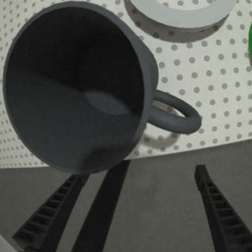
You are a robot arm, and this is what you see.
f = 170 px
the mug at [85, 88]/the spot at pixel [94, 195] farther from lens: the spot at pixel [94, 195]
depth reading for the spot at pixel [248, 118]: 15.6 centimeters
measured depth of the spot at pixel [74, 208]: 147.3 centimeters
